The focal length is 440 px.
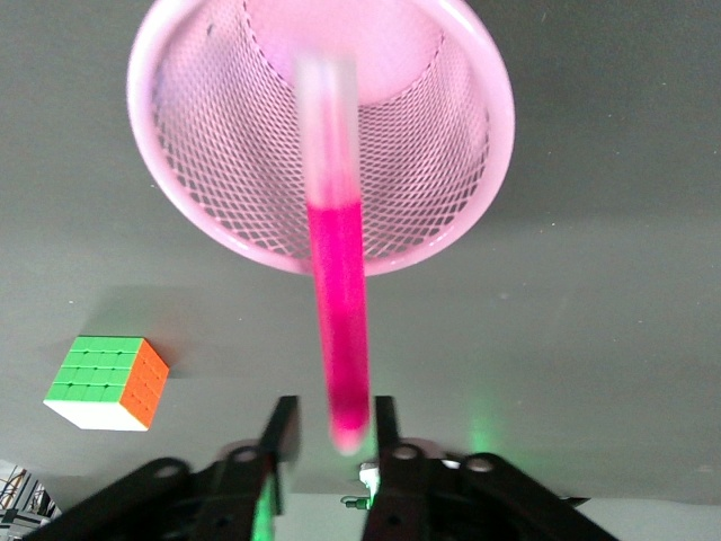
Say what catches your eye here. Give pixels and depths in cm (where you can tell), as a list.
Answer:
- pink mesh cup [213,221]
- slim magenta-pink marker [339,296]: 11.4 cm

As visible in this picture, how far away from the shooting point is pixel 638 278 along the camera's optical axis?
283 millimetres

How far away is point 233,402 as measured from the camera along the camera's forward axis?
46.5 cm

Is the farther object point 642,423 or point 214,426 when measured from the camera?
point 214,426

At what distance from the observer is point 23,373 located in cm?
43.0

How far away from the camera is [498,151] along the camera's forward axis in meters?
0.101

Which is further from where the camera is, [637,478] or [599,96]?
[637,478]

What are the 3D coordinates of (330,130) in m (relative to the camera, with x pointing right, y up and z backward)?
(-0.007, 0.031, -0.094)

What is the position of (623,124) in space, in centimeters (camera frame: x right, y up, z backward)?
(12.0, 6.9, -19.9)

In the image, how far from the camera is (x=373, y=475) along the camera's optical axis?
0.599 metres

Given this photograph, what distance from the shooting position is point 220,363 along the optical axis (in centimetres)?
39.7

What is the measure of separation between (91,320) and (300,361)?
172 millimetres

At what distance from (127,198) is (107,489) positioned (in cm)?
18.7

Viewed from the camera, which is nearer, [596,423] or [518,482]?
[518,482]

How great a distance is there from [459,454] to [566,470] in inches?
6.48

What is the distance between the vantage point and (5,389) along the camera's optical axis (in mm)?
462

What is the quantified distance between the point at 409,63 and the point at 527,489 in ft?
0.497

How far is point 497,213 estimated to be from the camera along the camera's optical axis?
0.244m
